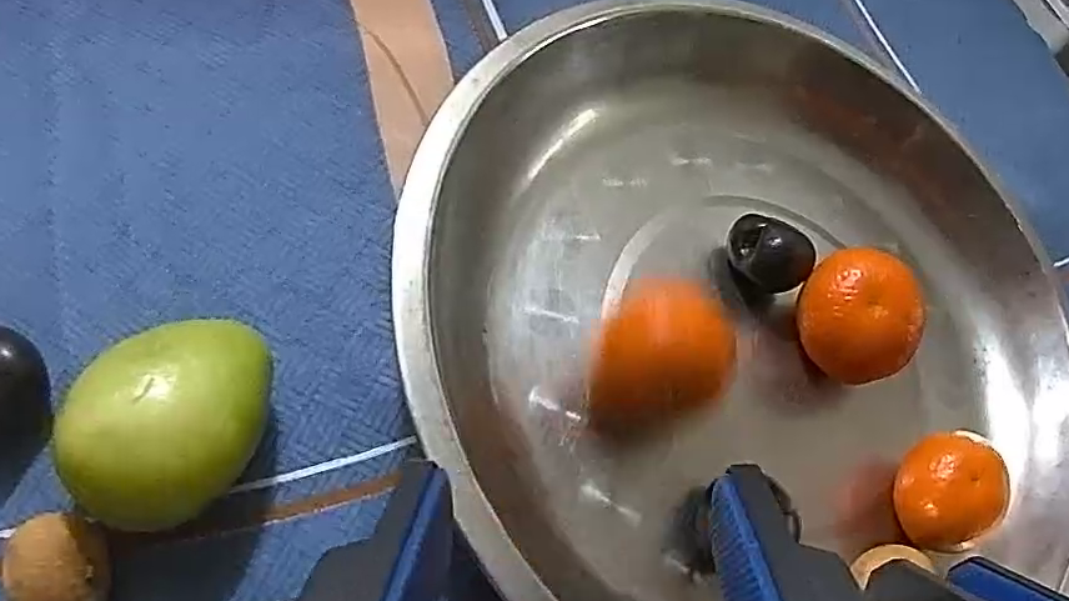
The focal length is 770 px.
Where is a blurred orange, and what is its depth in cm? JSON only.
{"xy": [660, 356], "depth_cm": 17.8}
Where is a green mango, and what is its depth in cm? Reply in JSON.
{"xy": [161, 406], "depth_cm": 12.8}
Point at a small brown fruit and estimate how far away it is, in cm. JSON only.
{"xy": [59, 569], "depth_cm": 11.8}
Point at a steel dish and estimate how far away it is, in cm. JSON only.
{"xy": [1035, 273], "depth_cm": 24.3}
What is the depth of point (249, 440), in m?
0.143
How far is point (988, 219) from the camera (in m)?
0.254
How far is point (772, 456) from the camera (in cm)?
20.6
